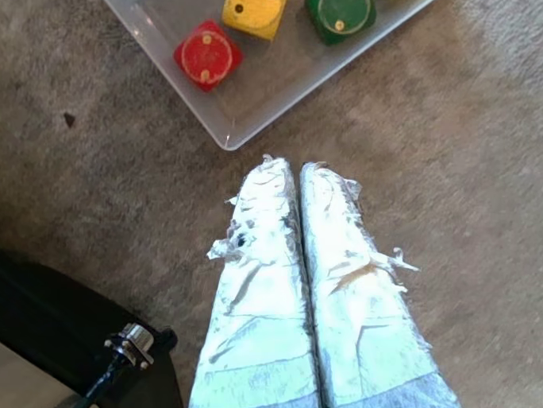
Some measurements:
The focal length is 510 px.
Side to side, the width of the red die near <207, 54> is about 5.1 cm.
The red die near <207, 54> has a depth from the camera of 45.7 cm.
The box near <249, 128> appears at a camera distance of 47.1 cm.
